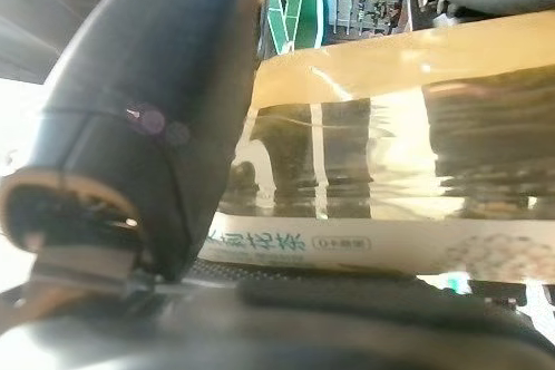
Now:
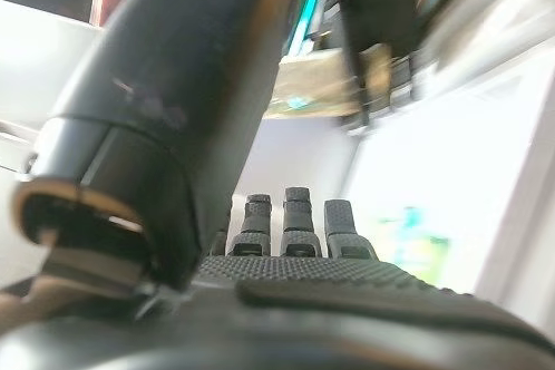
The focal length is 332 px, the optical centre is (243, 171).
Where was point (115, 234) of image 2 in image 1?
on the gripper
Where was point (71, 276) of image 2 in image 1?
on the gripper
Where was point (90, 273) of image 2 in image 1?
on the gripper
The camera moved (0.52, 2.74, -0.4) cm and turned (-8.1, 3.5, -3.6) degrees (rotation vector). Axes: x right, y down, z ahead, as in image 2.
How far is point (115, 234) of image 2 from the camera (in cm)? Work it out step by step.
In image 1: it moves with the camera, so can't triangulate
Depth ~ 5.6 cm
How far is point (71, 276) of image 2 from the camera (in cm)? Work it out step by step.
In image 1: it moves with the camera, so can't triangulate
Depth ~ 5.2 cm
